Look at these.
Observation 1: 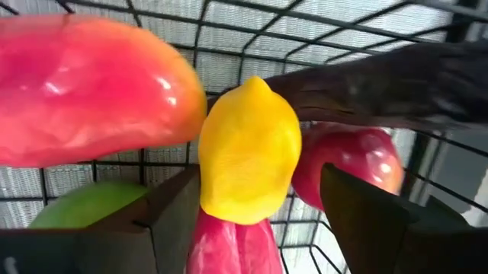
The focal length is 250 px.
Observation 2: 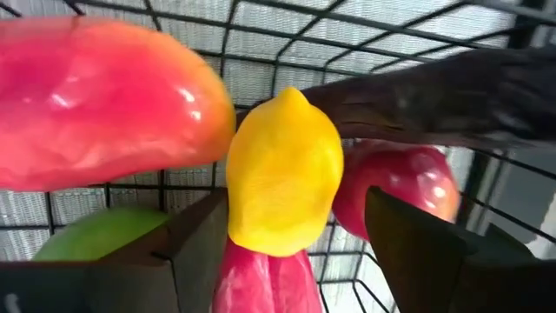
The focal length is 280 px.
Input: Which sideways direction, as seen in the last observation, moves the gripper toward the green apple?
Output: left
